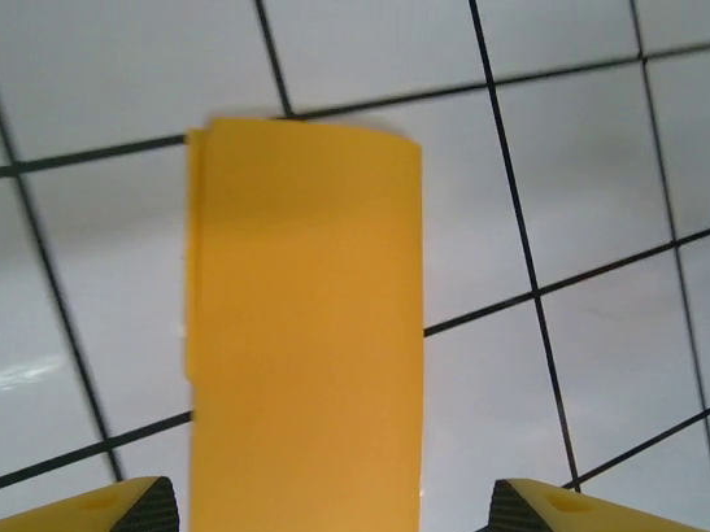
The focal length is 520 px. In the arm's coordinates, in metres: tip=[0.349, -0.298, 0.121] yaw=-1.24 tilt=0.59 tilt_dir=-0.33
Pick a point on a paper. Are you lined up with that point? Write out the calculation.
Paper: at (306, 310)
Spot straight below the gripper: (222, 401)
Error right in the image ≈ 0.033 m
Error up in the image ≈ 0.035 m
Image right, in the arm's axes = (cos(yaw), sin(yaw)) = (cos(-1.24), sin(-1.24)) = (0.325, -0.946)
Image up, in the arm's axes = (-sin(yaw), cos(yaw)) = (0.946, 0.325)
Move = error right * image right + error up * image up = 0.033 * (0.325, -0.946) + 0.035 * (0.946, 0.325) = (0.044, -0.020) m
Goal = tip + move = (0.349, -0.298) + (0.044, -0.020) = (0.393, -0.318) m
Length of the move = sqrt(0.044^2 + (-0.020)^2) = 0.048 m
Lined up (within 0.02 m)? 0.048 >= 0.02, so no
